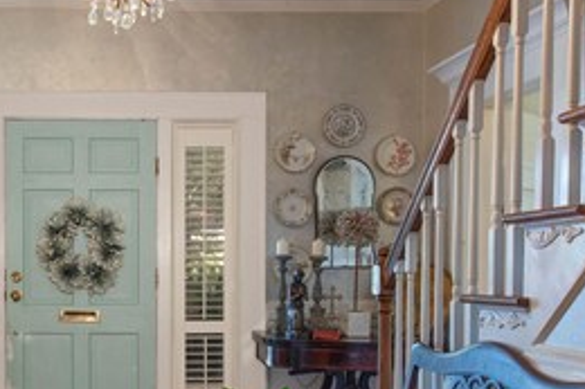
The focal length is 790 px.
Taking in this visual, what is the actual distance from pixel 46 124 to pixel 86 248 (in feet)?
2.63

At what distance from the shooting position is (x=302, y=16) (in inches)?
203

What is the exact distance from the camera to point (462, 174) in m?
2.91

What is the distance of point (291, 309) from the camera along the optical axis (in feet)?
15.7

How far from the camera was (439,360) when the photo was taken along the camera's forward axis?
274 cm

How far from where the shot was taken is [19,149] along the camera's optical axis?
15.3 feet

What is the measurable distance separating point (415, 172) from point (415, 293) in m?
1.92

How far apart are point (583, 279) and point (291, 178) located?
3042 mm

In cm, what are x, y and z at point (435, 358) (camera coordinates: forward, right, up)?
(278, 47, -56)

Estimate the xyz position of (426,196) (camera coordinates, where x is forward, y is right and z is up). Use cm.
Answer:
(309, 47, -2)

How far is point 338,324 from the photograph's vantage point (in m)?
4.93

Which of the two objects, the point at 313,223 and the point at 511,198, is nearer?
the point at 511,198

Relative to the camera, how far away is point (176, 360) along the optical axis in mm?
4839

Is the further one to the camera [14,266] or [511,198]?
[14,266]

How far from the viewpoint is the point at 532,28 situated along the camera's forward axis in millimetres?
4128

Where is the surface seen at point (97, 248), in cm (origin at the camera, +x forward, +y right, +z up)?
(475, -120, -33)

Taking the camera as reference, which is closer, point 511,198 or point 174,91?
point 511,198

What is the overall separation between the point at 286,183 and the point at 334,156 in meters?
0.34

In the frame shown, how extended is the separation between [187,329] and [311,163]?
4.23 ft

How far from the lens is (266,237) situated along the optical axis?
4.97m

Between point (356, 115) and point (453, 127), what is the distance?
235cm
